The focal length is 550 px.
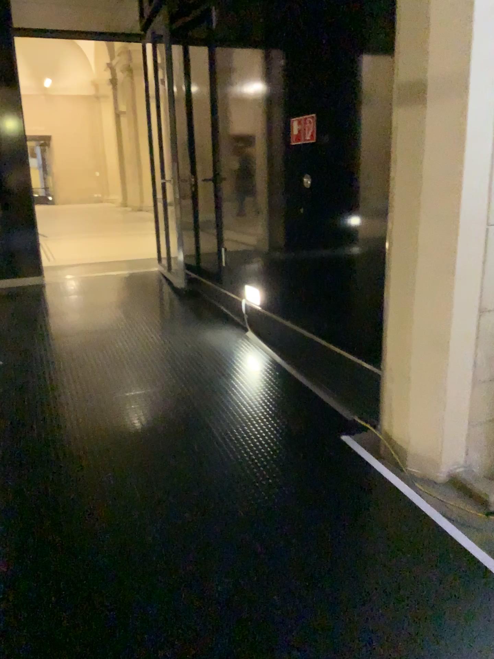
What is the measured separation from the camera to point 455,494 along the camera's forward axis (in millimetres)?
2615

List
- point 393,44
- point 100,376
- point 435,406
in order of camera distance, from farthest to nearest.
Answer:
point 100,376 > point 435,406 > point 393,44

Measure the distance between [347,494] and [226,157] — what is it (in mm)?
3139

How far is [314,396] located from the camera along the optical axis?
3.38 metres

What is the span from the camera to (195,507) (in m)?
2.36

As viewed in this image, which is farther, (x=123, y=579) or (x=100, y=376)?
(x=100, y=376)

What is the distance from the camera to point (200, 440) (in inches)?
114

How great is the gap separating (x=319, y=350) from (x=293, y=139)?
1.33m

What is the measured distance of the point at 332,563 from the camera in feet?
6.69

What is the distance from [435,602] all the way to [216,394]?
1.84m

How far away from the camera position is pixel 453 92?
7.49 feet

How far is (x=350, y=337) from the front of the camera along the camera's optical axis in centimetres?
323

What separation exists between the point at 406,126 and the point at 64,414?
7.64 ft

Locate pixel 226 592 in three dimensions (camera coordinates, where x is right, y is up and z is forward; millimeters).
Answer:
(-68, -940, 1918)

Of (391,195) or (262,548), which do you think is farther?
(391,195)

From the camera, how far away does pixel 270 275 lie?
13.6 ft

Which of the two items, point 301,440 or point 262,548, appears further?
point 301,440

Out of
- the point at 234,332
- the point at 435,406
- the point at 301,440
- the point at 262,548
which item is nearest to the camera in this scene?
the point at 262,548

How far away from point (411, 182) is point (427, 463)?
136cm

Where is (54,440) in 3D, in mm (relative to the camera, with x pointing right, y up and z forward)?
(-996, -612, 2855)

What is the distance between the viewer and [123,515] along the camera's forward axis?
7.56 ft

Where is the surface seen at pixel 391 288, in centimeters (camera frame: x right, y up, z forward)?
(71, 17, 268)

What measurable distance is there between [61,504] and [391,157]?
2147mm
